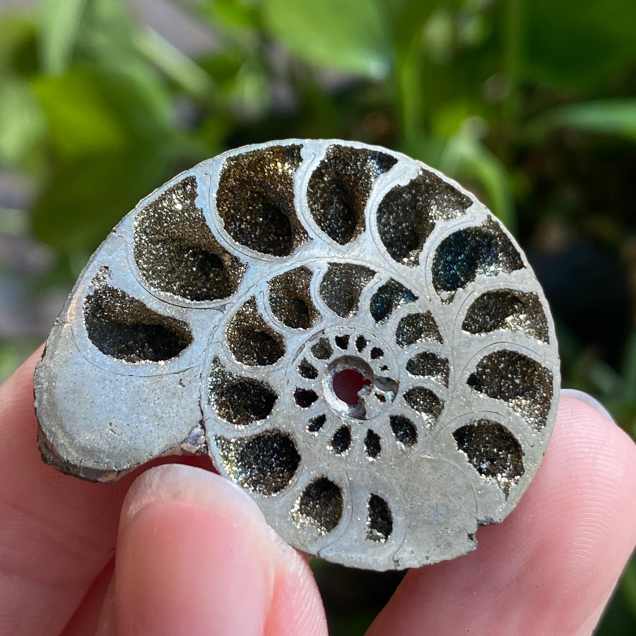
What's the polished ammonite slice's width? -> 1.2 in.
